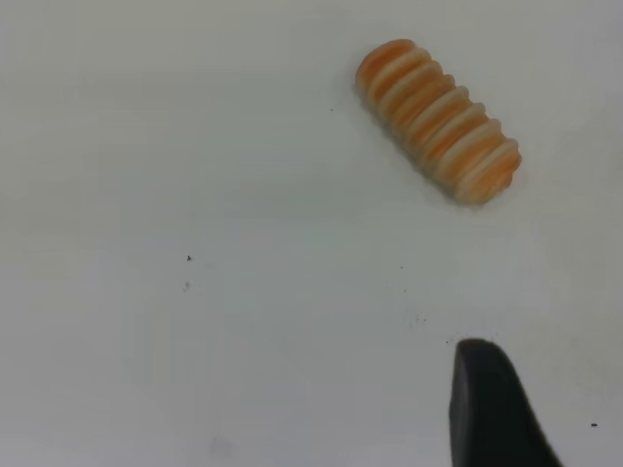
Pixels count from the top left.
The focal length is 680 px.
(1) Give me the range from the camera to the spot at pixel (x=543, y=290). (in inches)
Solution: 19.0
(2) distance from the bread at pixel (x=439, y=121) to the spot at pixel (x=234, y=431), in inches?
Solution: 10.2
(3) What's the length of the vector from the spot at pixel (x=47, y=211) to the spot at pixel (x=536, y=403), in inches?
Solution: 14.5
